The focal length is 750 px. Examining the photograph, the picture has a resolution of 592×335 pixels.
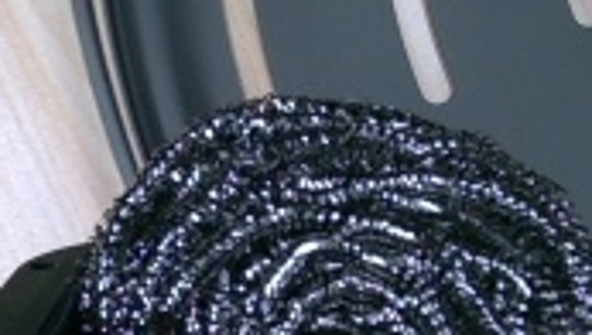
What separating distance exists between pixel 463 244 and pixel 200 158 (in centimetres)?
2.4

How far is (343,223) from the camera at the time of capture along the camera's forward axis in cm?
6.3

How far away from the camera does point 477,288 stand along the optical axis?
6.2 cm

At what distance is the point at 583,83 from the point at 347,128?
0.433 ft

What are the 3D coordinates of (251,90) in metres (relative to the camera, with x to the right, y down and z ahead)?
(-0.011, -0.018, 0.181)

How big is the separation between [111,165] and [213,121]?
0.381ft

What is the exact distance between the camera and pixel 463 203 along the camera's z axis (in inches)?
2.53

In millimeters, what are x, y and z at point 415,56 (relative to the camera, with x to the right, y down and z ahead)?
(28, -26, 184)

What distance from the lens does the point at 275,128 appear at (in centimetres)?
6.9

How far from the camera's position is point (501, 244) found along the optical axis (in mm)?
64

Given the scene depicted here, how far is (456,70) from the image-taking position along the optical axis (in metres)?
0.183

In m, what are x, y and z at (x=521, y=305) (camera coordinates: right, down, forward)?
(0.019, 0.012, 0.063)

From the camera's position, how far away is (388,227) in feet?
0.206

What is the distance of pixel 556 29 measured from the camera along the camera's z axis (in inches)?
7.28

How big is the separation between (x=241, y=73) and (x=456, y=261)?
0.126 m

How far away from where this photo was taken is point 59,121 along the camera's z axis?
0.594 feet

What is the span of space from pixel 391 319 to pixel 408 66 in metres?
0.128
